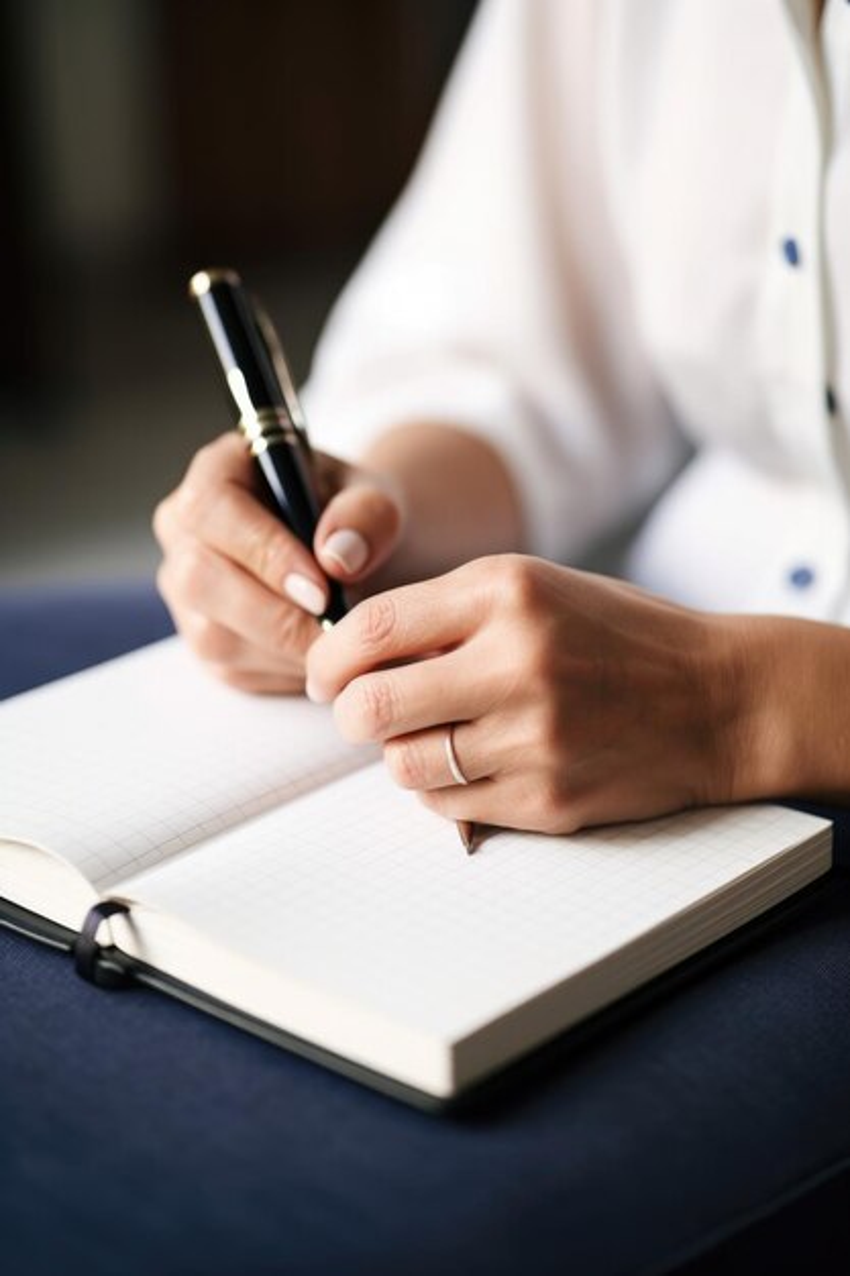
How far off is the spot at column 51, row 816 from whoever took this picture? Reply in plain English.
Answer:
The z-distance from the camera to the spot at column 51, row 816 is 60.1 cm.
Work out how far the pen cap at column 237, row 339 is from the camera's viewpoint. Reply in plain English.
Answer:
Seen from the camera, the pen cap at column 237, row 339 lies at a depth of 69.5 cm.
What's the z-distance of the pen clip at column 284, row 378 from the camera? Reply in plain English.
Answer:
The pen clip at column 284, row 378 appears at a camera distance of 71.5 cm.
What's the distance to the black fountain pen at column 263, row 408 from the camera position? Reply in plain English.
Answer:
From where the picture was taken, the black fountain pen at column 263, row 408 is about 68.8 cm away.
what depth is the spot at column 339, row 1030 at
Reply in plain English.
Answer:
The z-distance from the camera to the spot at column 339, row 1030 is 53.4 cm.
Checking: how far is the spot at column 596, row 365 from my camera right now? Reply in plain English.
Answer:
From the viewpoint of this photo, the spot at column 596, row 365 is 85.1 cm away.
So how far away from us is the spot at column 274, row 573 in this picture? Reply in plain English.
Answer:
The z-distance from the camera to the spot at column 274, row 573 is 66.1 cm.
